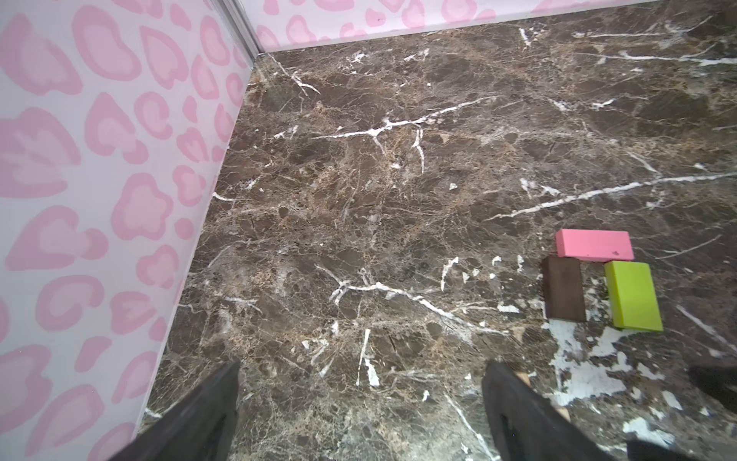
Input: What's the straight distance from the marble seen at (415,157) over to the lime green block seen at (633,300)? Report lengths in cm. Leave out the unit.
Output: 27.1
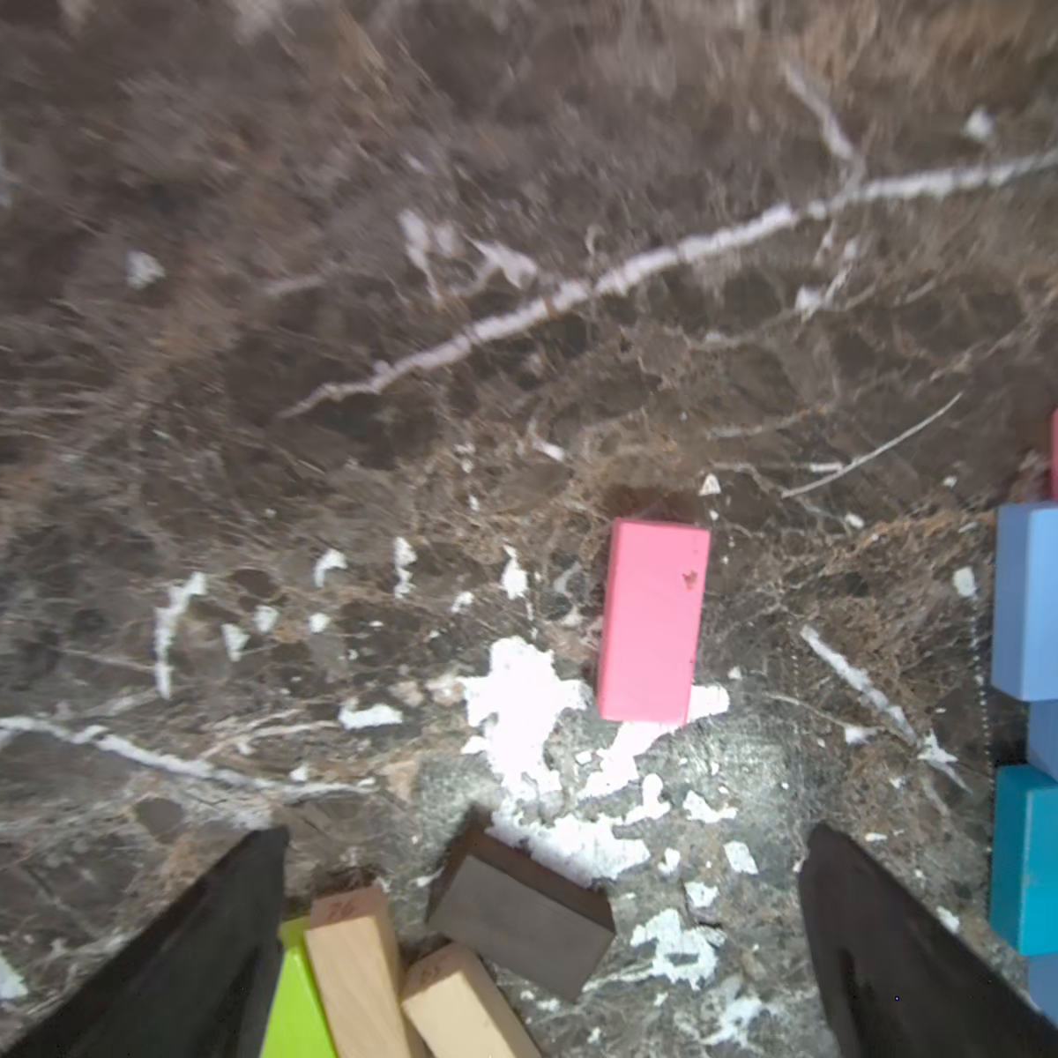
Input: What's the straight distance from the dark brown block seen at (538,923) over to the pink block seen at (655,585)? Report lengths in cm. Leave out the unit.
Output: 11.5
